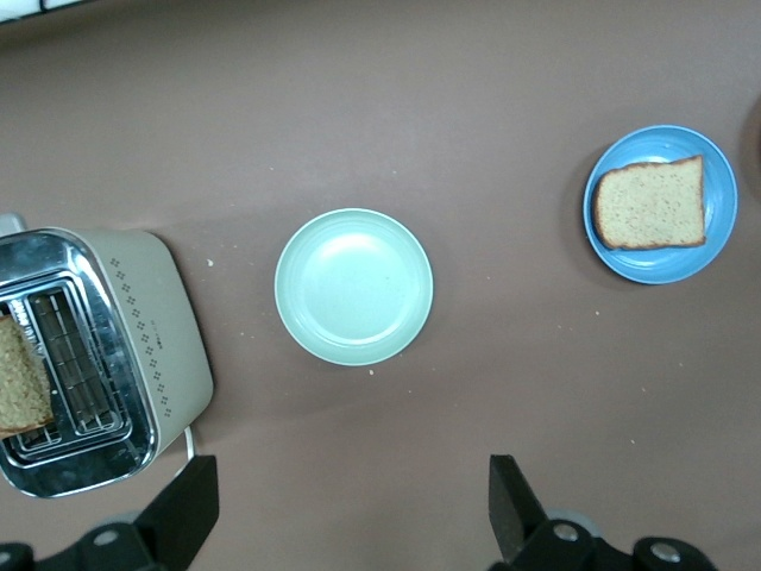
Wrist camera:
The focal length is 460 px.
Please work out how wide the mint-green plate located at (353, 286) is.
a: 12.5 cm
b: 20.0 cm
b
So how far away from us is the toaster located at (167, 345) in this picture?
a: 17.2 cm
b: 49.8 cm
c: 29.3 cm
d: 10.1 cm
b
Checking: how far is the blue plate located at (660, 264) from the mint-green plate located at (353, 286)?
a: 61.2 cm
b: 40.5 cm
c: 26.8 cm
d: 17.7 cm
b
